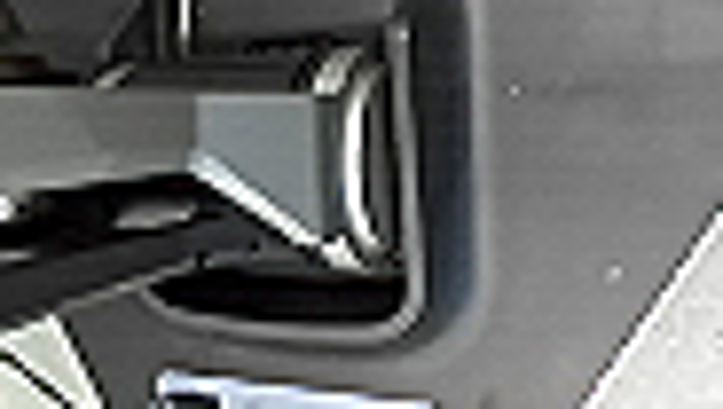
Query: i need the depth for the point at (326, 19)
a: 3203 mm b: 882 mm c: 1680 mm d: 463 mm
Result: d
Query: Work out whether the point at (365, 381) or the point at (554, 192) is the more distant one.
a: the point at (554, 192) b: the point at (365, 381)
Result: b
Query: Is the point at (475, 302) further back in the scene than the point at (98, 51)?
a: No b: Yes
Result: a
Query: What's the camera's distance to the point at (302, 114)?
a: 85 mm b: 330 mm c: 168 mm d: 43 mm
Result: b
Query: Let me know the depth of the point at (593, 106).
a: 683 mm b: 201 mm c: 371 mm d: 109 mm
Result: c
